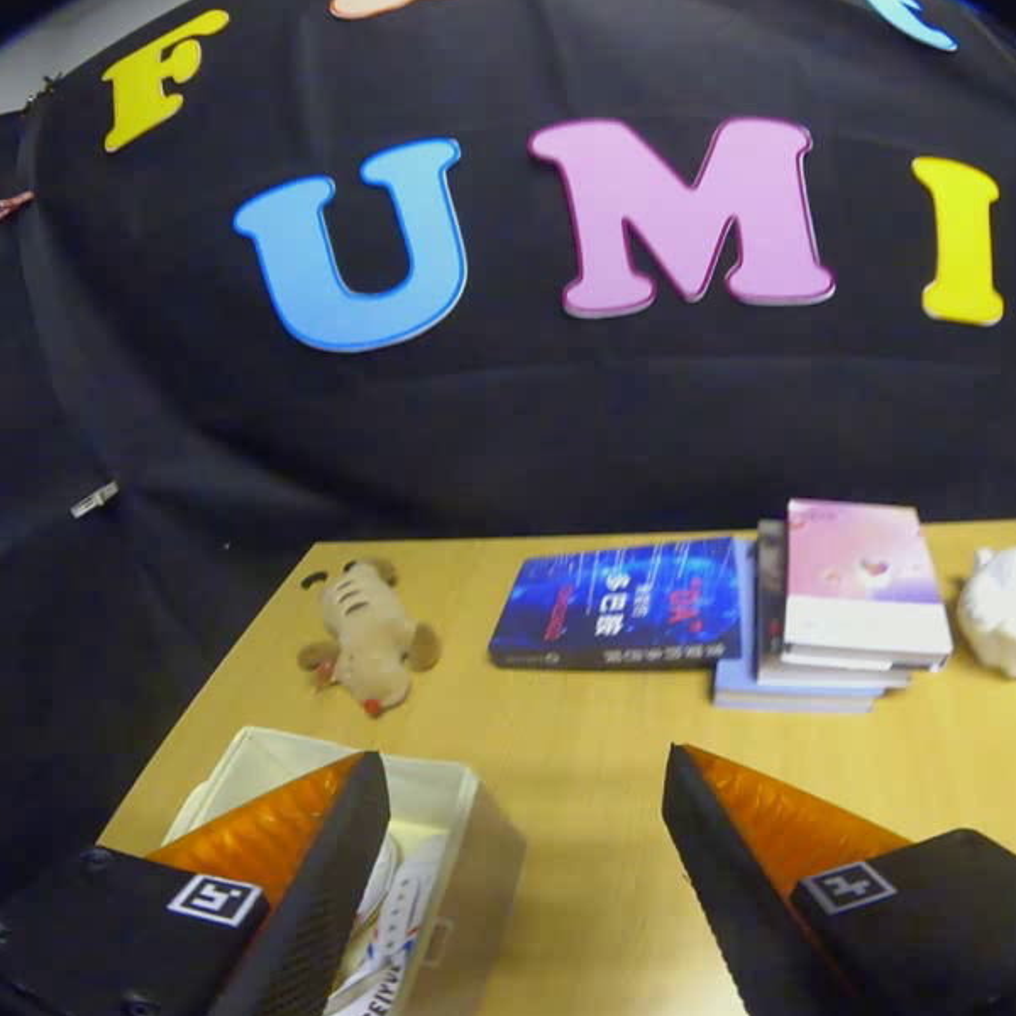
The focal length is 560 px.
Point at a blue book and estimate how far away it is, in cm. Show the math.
Pixel: (618, 603)
Opposite edges: (501, 612), (742, 601)
Size in pixels = √((742 − 501)² + (612 − 601)²) = 241 px
Real size ≈ 26.3 cm
Distance from the camera = focal length × real size / size in pixels = 560 × 26.3 / 241 = 61.1 cm
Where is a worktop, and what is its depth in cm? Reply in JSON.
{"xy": [615, 761], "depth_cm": 46.6}
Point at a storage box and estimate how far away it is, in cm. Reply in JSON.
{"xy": [469, 862], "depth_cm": 28.4}
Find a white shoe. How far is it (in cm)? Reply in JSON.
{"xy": [388, 947], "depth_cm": 32.1}
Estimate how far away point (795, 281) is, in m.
0.567
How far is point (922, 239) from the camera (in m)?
0.483
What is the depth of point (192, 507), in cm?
94.8
